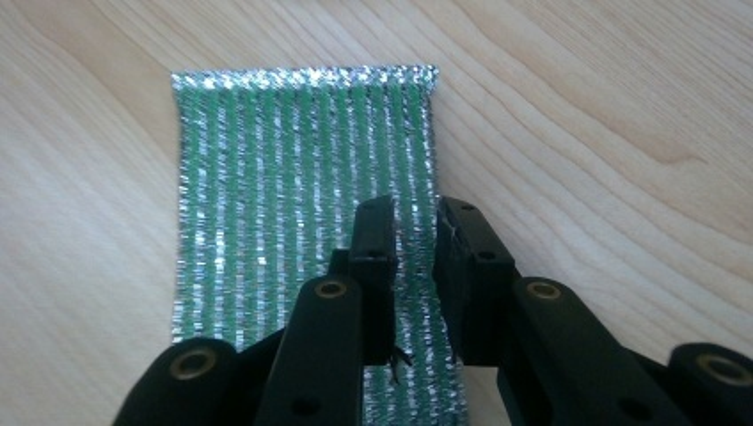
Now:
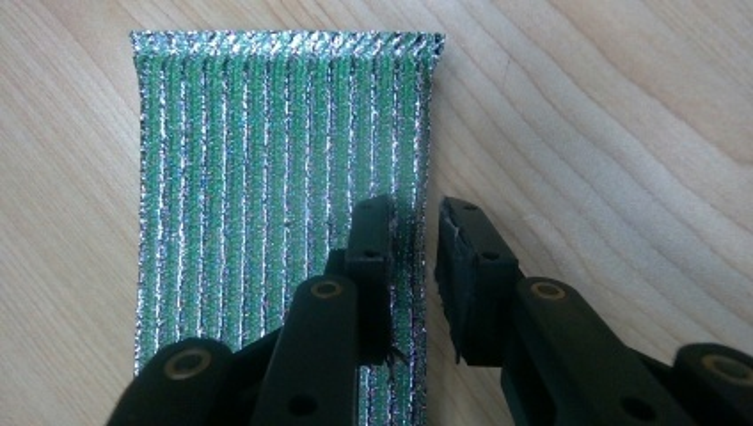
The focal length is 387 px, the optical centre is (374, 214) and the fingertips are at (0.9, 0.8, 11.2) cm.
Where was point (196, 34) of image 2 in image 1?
[230, 73]
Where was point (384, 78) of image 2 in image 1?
[395, 99]
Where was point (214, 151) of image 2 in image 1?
[249, 164]
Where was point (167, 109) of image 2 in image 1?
[207, 131]
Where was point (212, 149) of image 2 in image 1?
[247, 163]
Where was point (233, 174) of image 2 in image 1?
[267, 183]
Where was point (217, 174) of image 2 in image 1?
[252, 184]
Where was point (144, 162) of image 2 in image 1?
[185, 177]
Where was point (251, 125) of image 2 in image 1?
[284, 140]
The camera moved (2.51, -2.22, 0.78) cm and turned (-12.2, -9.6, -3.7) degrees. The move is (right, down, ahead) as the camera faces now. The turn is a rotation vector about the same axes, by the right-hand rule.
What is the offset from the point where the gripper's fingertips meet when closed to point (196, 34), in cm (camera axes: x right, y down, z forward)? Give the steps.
Match in image 1: (230, 73)
Lens distortion: small
Without the rotation = (230, 73) rotated by (12.2, 9.6, 3.7) degrees = (301, -28)
Disparity in x = 301 - 196 = 105 px
Pixels from centre = 301 - 374 = -73 px
Depth = (focal length * move right - pixels from centre * move ahead) / disparity = (387 * 2.51 - (-73) * 0.78) / 105 = (971.37 - (-56.94)) / 105 = 1028.31 / 105 = 9.8 cm
Right of the camera = (x - centre x) * depth / focal length = (196 - 374) * 9.8 / 387 = -4.5 cm
Down from the camera = (y - centre y) * depth / focal length = (34 - 214) * 9.8 / 387 = -4.6 cm
Offset = (right, down, depth) - fingertips = (-4.5, -4.6, 9.8) - (0.9, 0.8, 11.2) = (-5.4, -5.4, -1.4) cm
Between the fingers? no
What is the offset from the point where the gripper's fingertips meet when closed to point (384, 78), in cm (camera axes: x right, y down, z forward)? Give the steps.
Match in image 1: (395, 99)
Lens distortion: small
Without the rotation = (395, 99) rotated by (12.2, 9.6, 3.7) degrees = (478, 1)
Disparity in x = 478 - 384 = 94 px
Pixels from centre = 478 - 374 = 104 px
Depth = (focal length * move right - pixels from centre * move ahead) / disparity = (387 * 2.51 - 104 * 0.78) / 94 = (971.37 - 81.12) / 94 = 890.25 / 94 = 9.5 cm
Right of the camera = (x - centre x) * depth / focal length = (384 - 374) * 9.5 / 387 = 0.2 cm
Down from the camera = (y - centre y) * depth / focal length = (78 - 214) * 9.5 / 387 = -3.3 cm
Offset = (right, down, depth) - fingertips = (0.2, -3.3, 9.5) - (0.9, 0.8, 11.2) = (-0.7, -4.1, -1.7) cm
Between the fingers? no
